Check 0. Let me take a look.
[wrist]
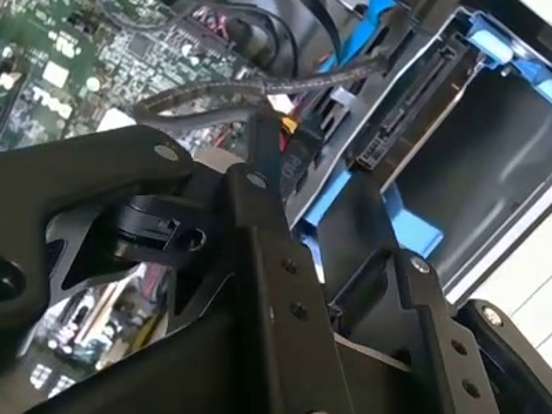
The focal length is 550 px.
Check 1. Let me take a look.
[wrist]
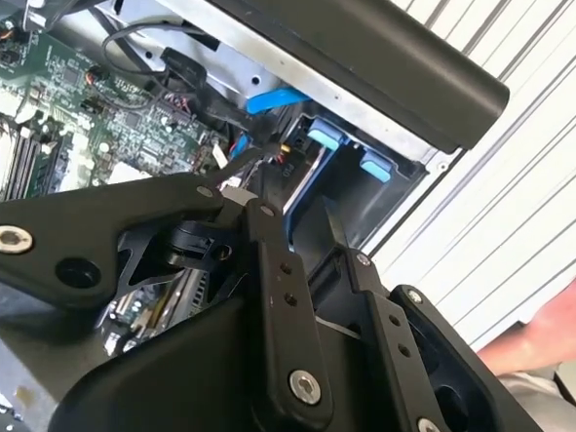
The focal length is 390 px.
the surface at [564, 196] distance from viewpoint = 364 mm
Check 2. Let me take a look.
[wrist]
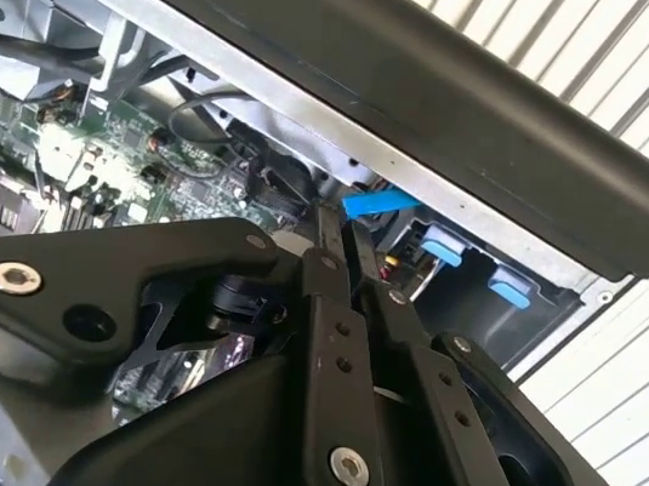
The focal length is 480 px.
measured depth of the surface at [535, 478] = 94 mm
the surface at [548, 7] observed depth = 274 mm
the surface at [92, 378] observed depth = 66 mm
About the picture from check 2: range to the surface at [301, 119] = 161 mm
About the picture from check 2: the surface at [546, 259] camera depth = 167 mm
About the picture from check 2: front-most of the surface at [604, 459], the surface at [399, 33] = the surface at [399, 33]
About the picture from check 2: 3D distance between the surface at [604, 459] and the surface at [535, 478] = 405 mm
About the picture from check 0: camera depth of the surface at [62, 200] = 85 mm
